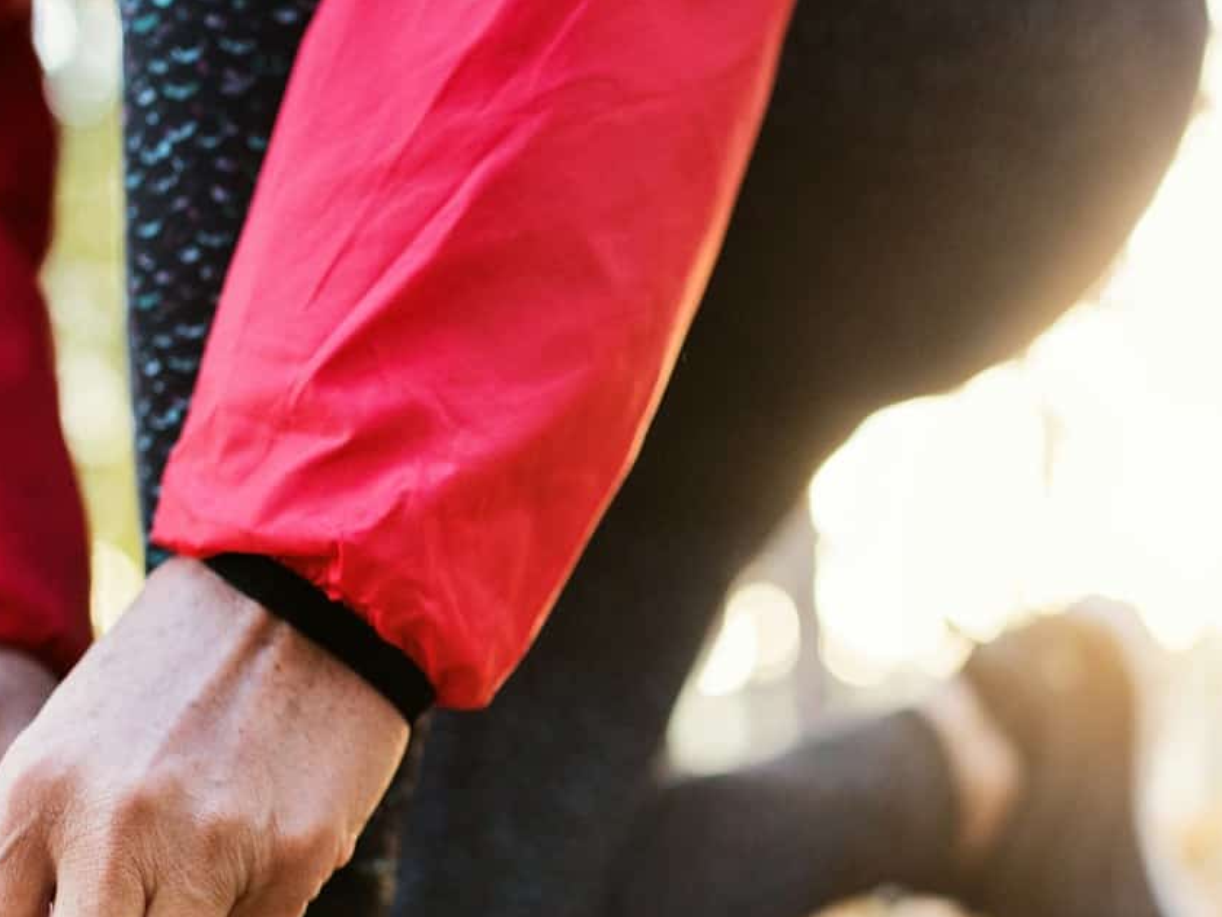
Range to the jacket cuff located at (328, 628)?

22 inches

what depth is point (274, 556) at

21 inches

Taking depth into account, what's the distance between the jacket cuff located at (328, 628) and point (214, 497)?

2 inches

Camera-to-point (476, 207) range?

22 inches

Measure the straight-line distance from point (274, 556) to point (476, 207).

4 inches

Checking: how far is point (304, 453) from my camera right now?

21 inches

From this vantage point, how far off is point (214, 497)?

22 inches

